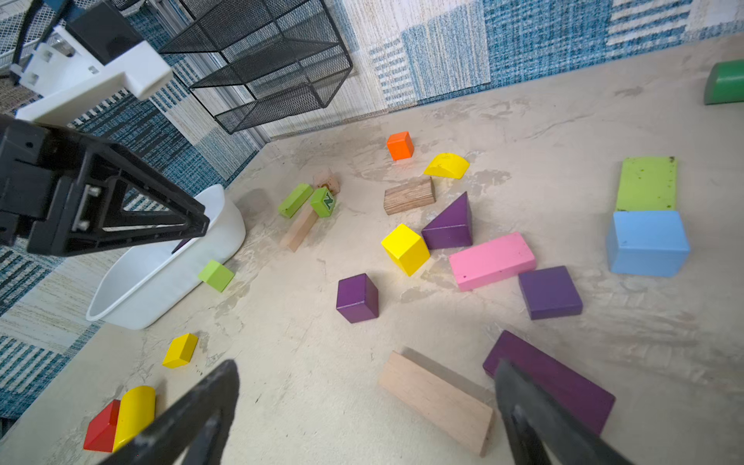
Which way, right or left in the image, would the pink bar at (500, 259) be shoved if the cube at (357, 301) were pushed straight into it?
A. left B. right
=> B
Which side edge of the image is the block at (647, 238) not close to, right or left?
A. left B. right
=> A
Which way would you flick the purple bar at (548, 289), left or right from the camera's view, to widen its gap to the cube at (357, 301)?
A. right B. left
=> A
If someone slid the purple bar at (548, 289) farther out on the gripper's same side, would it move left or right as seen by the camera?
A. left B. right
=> B
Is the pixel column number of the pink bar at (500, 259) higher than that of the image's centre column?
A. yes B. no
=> A
